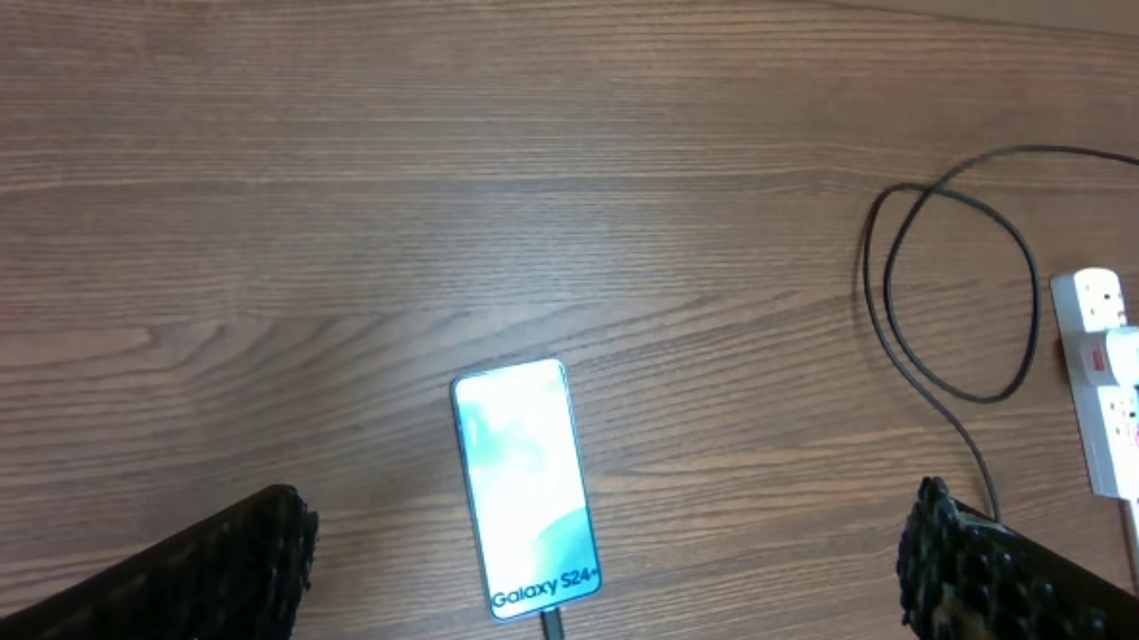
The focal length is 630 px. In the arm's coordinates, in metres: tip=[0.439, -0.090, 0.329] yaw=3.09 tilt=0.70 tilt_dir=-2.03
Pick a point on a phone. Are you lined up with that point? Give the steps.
Phone: at (509, 402)
Spot straight below the gripper: (452, 434)
Error right in the image ≈ 0.036 m
Error up in the image ≈ 0.022 m
Image right, in the arm's axes = (cos(yaw), sin(yaw)) = (cos(3.09), sin(3.09)) = (-0.999, 0.052)
Image up, in the arm's axes = (-sin(yaw), cos(yaw)) = (-0.052, -0.999)
Move = error right * image right + error up * image up = 0.036 * (-0.999, 0.052) + 0.022 * (-0.052, -0.999) = (-0.037, -0.020) m
New position = tip + move = (0.439, -0.090) + (-0.037, -0.020) = (0.402, -0.110) m
Length of the move = sqrt((-0.037)^2 + (-0.020)^2) = 0.042 m
Lined up (within 0.02 m)? 0.042 >= 0.02, so no
